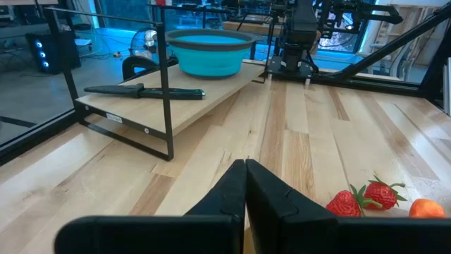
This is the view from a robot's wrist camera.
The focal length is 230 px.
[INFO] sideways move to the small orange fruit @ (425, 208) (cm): 20.3 right
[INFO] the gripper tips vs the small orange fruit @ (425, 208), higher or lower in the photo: higher
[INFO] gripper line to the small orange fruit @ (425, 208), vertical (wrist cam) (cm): 10.8 down
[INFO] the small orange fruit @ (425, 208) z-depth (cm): 24.4
